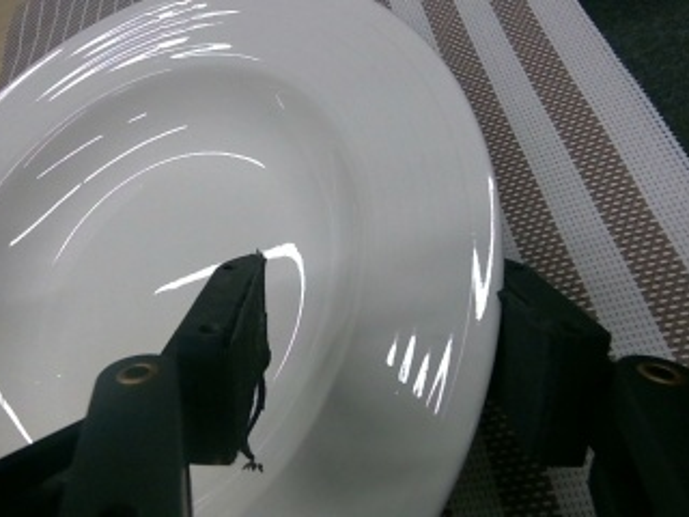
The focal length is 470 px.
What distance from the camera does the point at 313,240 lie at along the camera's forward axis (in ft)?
0.418

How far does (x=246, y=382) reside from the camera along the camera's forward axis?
0.260 feet

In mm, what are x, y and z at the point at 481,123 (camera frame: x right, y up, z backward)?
(45, 45, -157)

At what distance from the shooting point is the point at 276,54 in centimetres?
13.7

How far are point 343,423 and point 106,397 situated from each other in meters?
0.038

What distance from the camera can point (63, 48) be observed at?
0.578ft

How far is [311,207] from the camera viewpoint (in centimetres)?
13.3

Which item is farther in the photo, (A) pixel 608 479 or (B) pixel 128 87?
(B) pixel 128 87

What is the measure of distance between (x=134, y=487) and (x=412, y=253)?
0.189 feet

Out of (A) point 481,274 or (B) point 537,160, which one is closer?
(A) point 481,274

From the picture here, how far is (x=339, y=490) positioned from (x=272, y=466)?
16 mm

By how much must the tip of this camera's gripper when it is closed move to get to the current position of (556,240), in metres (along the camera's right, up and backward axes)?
(0.054, 0.011, -0.018)

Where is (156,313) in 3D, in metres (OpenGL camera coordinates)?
(-0.061, -0.018, -0.150)

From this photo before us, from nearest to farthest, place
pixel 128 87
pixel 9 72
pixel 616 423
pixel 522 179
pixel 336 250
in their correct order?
pixel 616 423 < pixel 336 250 < pixel 522 179 < pixel 128 87 < pixel 9 72

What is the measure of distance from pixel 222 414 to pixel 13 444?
0.365 feet

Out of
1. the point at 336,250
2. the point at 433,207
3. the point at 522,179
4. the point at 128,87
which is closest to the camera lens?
the point at 433,207

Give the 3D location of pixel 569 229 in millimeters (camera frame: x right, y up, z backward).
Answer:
(62, 8, -131)

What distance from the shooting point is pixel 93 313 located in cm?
16.2

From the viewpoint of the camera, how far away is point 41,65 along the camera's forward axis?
177 millimetres

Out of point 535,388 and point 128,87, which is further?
point 128,87

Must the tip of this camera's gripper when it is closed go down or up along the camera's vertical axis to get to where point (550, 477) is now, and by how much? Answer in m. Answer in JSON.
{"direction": "down", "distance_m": 0.043}

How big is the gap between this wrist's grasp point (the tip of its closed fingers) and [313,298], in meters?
0.014

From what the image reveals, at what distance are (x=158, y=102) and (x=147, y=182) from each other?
30 millimetres

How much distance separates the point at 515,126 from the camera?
0.151 metres

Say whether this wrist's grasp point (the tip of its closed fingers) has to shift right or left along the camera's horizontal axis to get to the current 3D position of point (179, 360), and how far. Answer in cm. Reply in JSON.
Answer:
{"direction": "left", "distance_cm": 2.9}

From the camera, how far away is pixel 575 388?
0.231ft

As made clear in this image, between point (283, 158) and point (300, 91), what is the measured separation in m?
0.027
